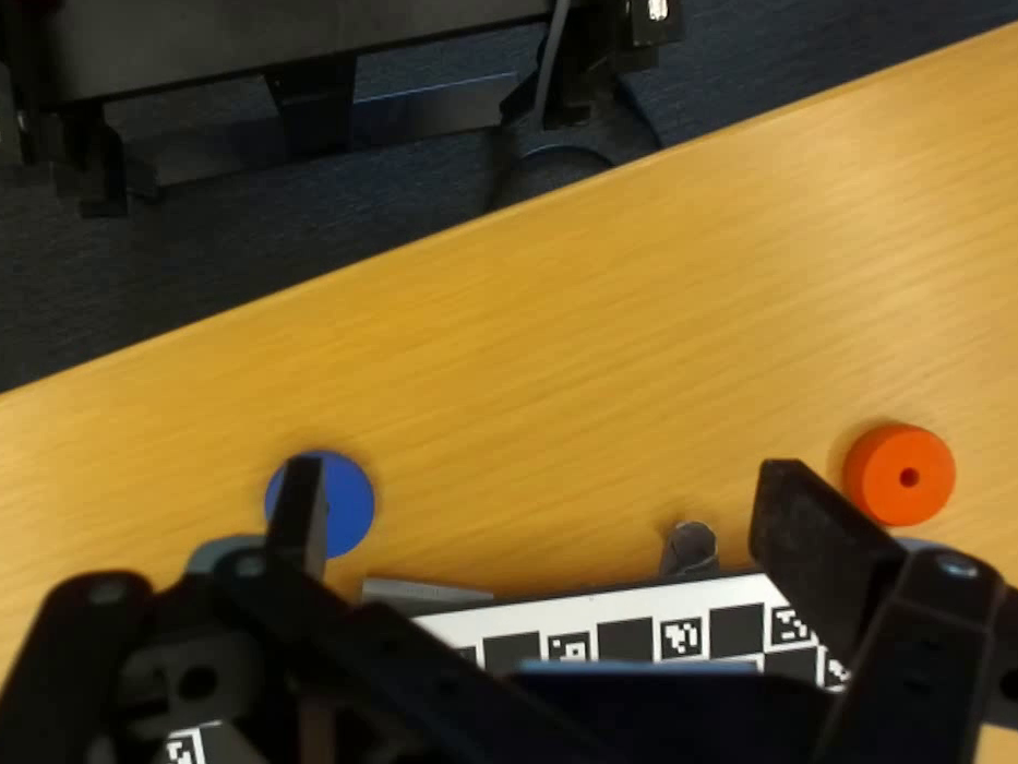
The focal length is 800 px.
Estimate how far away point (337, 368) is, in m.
0.277
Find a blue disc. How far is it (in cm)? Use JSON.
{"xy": [350, 513], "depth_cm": 27.2}
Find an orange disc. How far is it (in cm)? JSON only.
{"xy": [885, 474], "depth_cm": 28.6}
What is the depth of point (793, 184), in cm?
27.9
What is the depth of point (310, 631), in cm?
9.3
